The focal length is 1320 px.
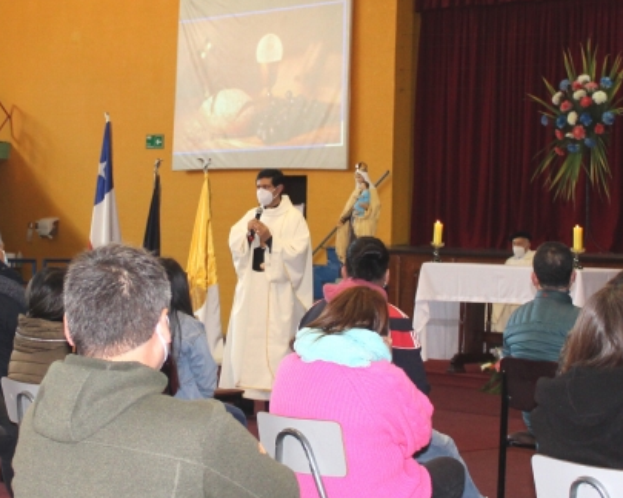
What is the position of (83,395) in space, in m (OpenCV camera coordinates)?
(-0.36, 0.23, 2.14)

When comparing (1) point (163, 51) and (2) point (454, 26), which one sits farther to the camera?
(1) point (163, 51)

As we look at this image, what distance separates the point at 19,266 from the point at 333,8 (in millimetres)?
4897

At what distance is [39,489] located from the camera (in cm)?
223

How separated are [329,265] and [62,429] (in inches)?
363

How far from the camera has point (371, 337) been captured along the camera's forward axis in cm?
347

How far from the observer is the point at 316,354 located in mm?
3532

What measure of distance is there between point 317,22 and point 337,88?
0.68 meters

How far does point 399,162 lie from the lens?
11.7m

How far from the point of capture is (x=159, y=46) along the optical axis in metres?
13.8

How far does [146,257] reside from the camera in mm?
2302

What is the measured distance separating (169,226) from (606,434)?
10.9m

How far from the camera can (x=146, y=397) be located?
7.08 ft

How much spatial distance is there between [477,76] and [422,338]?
8.53 feet

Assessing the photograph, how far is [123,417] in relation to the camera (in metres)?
2.13

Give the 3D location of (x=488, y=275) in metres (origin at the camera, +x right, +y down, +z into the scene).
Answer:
(1.27, 0.19, 9.42)

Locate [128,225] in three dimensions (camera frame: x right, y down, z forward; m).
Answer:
(-1.91, -0.25, 13.91)

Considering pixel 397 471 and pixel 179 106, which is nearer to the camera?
pixel 397 471

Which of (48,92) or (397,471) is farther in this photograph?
(48,92)

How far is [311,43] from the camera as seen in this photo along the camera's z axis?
1216 cm

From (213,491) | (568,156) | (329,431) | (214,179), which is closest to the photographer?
(213,491)

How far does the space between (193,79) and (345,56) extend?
2.07m

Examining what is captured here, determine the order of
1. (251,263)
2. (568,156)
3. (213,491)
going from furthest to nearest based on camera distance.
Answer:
(568,156), (251,263), (213,491)
